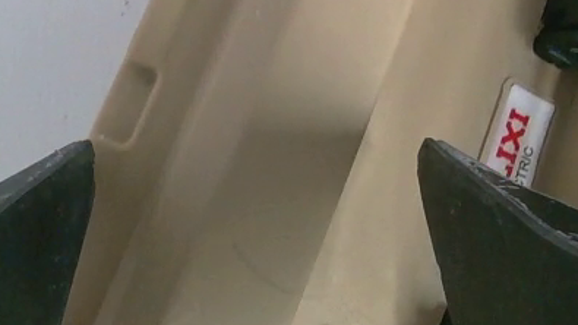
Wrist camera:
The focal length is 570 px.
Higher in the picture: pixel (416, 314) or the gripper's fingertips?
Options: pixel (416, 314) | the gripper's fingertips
the gripper's fingertips
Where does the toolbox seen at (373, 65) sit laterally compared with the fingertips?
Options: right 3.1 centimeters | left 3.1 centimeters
right 3.1 centimeters
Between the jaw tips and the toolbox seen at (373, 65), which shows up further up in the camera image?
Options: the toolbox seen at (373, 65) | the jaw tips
the toolbox seen at (373, 65)
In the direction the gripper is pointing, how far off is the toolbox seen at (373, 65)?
1.7 centimeters
